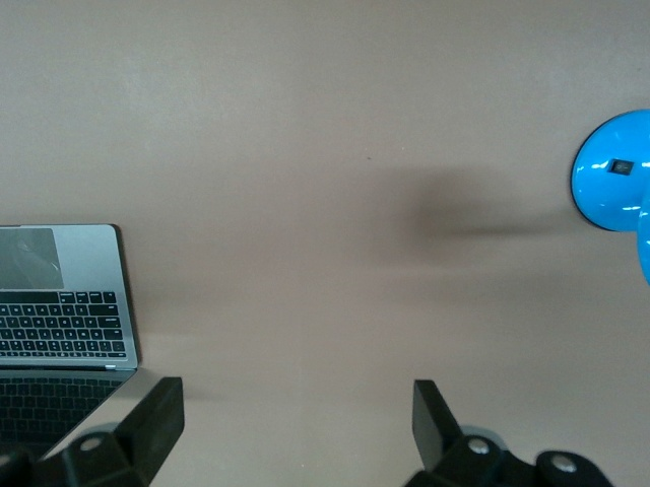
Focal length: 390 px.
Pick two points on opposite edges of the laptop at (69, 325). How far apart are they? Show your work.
True span ≈ 24.9 cm
Edges: (69, 225), (69, 430)
Apparent span = 430 - 225 = 205 px
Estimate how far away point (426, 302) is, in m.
0.519
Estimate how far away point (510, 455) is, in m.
0.106
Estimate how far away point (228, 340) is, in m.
0.547
